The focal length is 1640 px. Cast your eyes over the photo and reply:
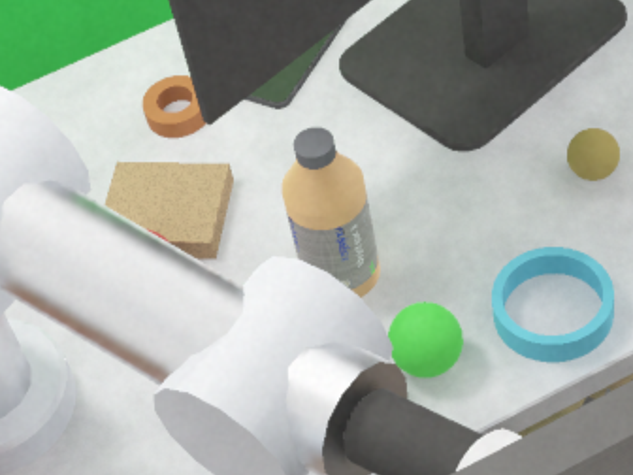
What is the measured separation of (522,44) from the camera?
56.37 inches

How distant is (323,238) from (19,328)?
0.826 feet

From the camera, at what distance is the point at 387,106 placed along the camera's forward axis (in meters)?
1.416

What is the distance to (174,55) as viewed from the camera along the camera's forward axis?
1500mm

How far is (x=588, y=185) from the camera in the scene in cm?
133.5

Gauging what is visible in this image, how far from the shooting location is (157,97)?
144.2 cm

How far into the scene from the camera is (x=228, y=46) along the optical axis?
3.954ft

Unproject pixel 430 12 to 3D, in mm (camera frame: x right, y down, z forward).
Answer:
(102, -202, 1473)

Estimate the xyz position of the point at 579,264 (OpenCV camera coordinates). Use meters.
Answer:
(0.202, 0.021, 1.263)

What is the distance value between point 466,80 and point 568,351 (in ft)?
0.978

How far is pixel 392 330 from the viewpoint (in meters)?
1.217

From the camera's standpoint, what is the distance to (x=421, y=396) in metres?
1.231

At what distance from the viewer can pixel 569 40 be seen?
1426mm

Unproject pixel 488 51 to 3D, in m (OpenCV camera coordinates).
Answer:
(0.148, -0.159, 1.408)
